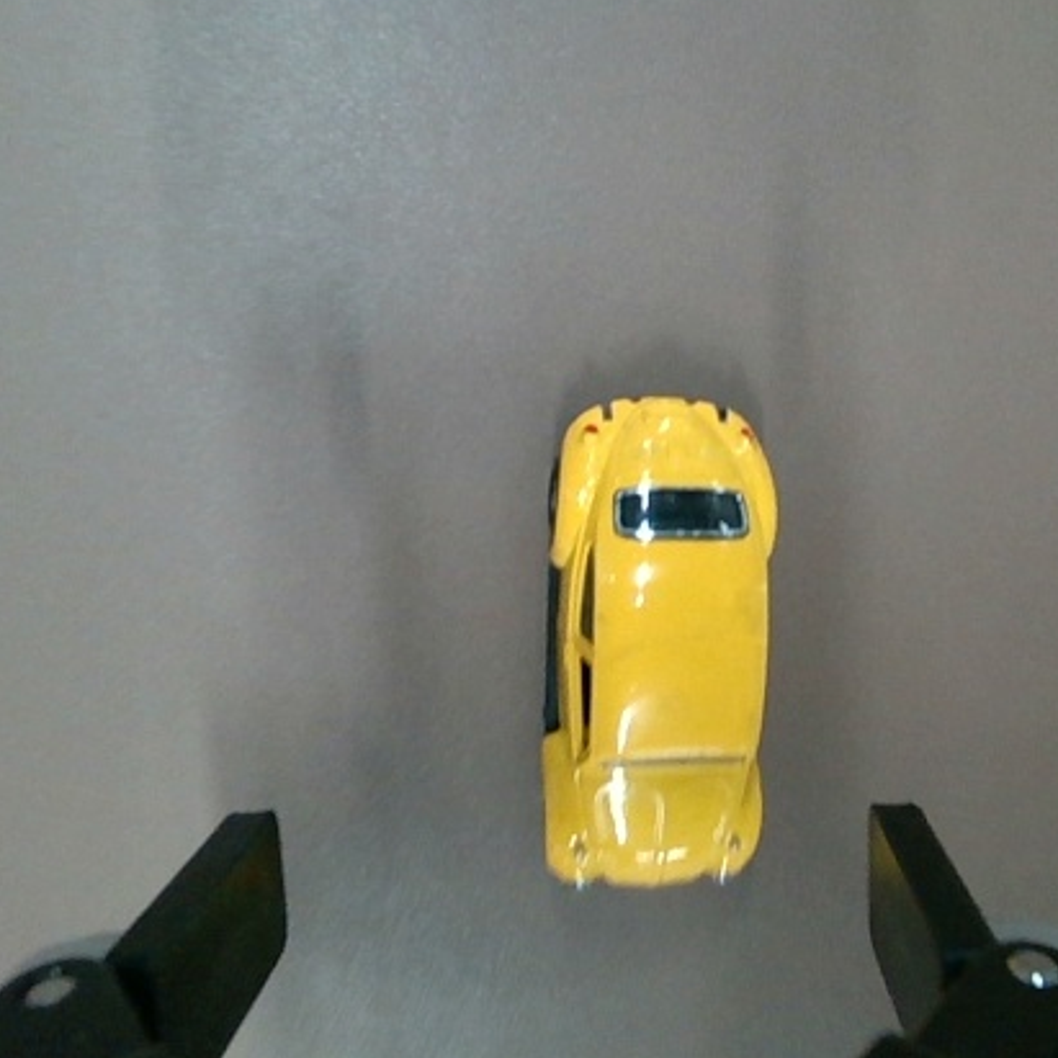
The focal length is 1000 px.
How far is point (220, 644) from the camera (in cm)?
21.6
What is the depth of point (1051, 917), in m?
0.26
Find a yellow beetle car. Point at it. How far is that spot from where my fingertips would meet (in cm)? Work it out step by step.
Where the fingertips would meet: at (578, 819), depth ≈ 16.4 cm
Yellow beetle car: at (665, 490), depth ≈ 19.8 cm
Forward = object depth - fingertip depth = 19.8 - 16.4 = 3.4 cm
Right of the fingertips ≈ 1.5 cm
Down from the fingertips ≈ -5.3 cm
Distance = sqrt(forward^2 + right^2 + down^2) = sqrt(3.4^2 + 1.5^2 + (-5.3)^2) = 6.5 cm
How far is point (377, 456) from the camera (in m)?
0.22
